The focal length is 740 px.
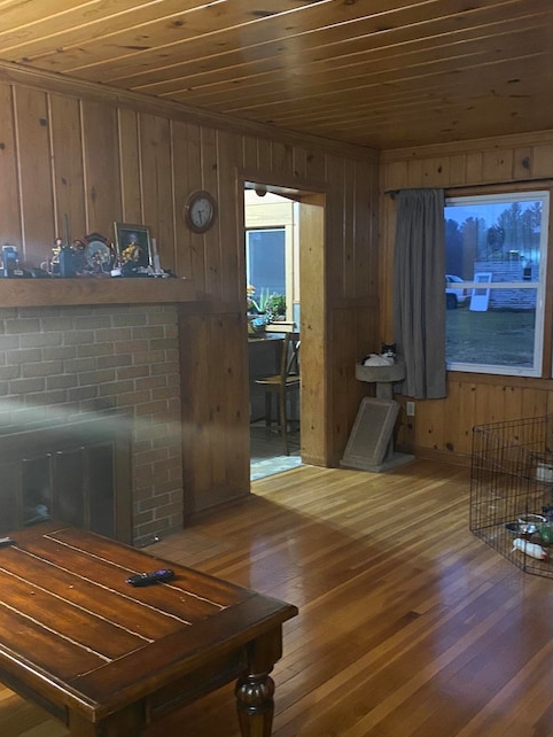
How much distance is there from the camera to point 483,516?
4366 millimetres

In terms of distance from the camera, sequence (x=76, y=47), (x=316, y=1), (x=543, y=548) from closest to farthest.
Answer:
(x=316, y=1), (x=76, y=47), (x=543, y=548)

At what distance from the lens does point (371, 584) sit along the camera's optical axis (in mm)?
3382

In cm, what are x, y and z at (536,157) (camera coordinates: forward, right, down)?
(500, 175, -141)

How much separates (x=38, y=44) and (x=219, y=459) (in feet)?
8.11

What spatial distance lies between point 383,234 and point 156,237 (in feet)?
7.59

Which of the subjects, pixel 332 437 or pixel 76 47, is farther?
pixel 332 437

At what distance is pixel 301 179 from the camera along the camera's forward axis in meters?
5.04

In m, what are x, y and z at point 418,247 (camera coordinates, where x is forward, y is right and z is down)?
(5.55, 1.06, -0.90)

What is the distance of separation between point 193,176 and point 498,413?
274cm

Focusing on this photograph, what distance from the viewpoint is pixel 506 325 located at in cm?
538

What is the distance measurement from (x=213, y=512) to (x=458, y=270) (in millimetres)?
2621

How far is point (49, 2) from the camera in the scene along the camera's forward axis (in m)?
2.62

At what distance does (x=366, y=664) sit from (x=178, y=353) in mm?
2076

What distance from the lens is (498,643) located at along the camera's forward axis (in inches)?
111

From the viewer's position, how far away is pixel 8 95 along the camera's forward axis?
3.44 meters

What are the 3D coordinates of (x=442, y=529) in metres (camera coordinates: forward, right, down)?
(4.13, 0.93, 0.91)

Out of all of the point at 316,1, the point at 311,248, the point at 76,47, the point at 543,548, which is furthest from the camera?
the point at 311,248

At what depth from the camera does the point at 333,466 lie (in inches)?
220

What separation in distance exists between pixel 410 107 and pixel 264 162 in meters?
1.00

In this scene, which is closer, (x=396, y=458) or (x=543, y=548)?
(x=543, y=548)

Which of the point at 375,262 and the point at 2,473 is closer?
the point at 2,473

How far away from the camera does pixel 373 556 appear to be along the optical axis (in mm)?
3745
